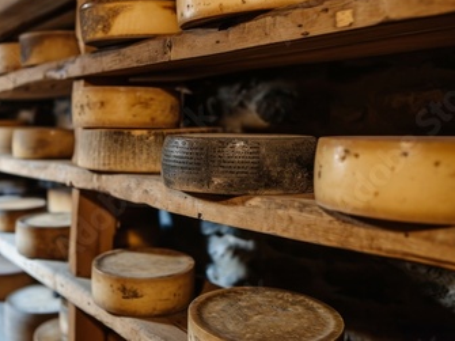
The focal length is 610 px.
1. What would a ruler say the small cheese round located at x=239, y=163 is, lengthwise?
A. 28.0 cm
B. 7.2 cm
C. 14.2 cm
A
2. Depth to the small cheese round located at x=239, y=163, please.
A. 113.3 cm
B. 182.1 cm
A
